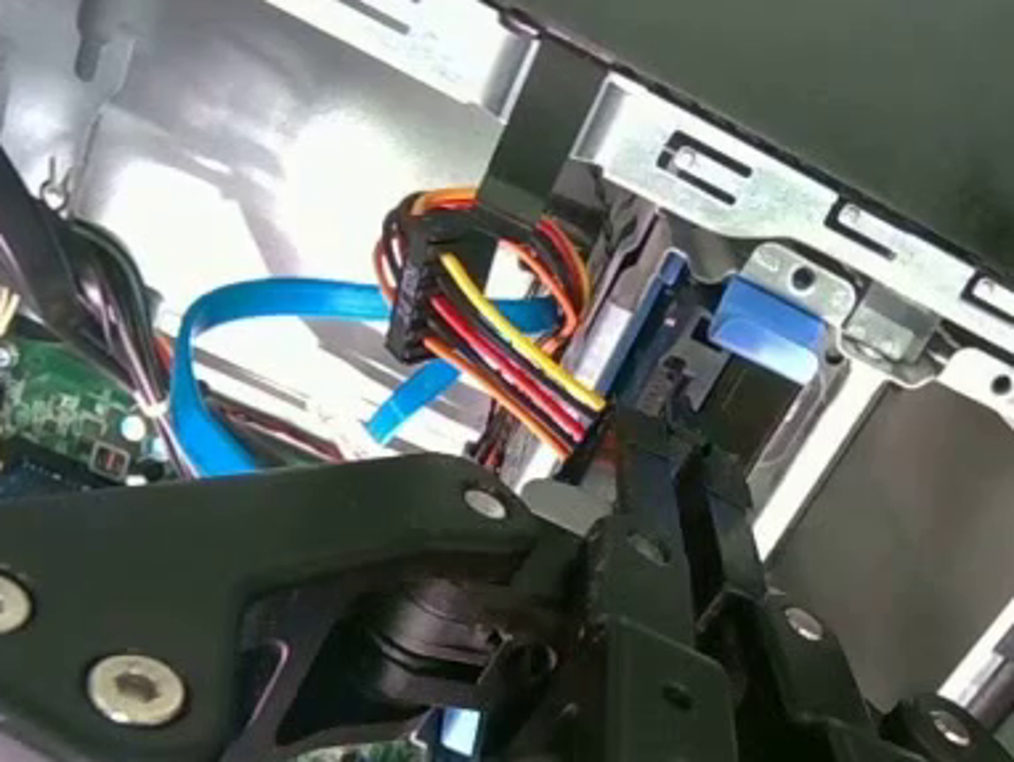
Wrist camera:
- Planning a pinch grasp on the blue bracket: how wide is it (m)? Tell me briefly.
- Probably around 0.010 meters.
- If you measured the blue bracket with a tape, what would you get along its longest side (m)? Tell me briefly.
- Around 0.018 meters long.
